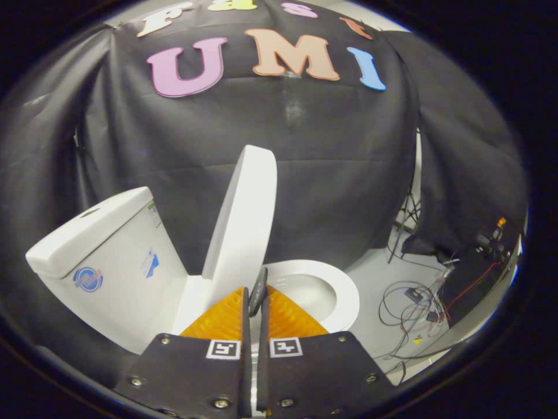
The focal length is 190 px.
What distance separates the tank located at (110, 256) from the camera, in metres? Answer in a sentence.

In this image, the depth of the tank located at (110, 256) is roughly 0.20 meters.

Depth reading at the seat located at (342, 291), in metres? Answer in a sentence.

The depth of the seat located at (342, 291) is 0.43 meters.

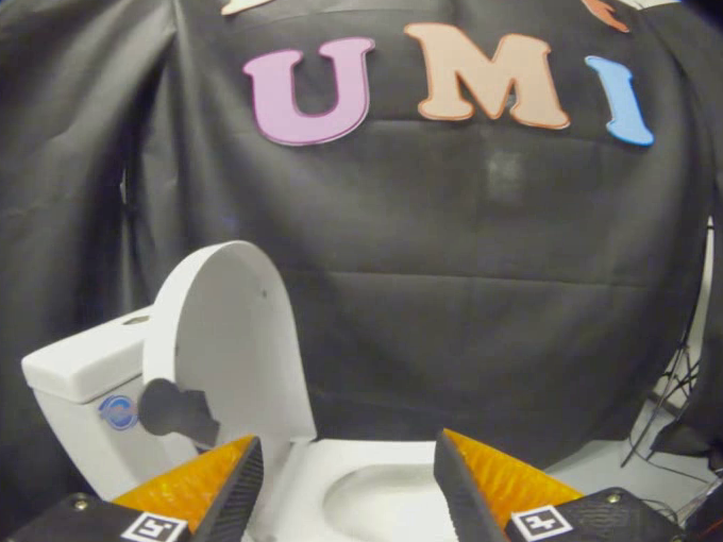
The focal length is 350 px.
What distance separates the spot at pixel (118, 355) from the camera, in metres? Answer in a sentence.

In this image, the depth of the spot at pixel (118, 355) is roughly 0.28 meters.

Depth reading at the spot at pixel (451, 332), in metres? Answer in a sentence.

The depth of the spot at pixel (451, 332) is 0.77 meters.

